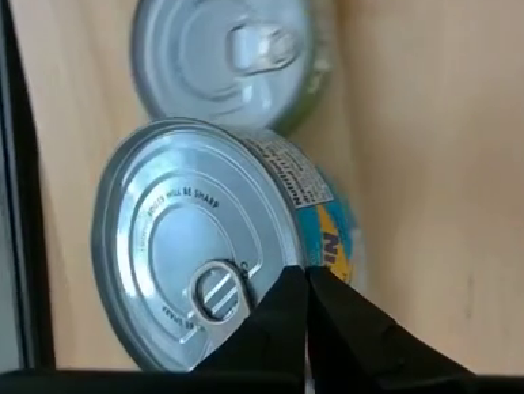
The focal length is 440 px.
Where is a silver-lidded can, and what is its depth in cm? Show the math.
Pixel: (228, 45)
Edges: (132, 48), (326, 48)
Span in the image = 326 - 132 = 194 px
Real span ≈ 8.7 cm
Depth = focal length × real span / span in the image = 440 × 8.7 / 194 = 19.7 cm
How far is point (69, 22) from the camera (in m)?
0.252
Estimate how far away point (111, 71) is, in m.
0.246
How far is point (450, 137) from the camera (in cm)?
21.9
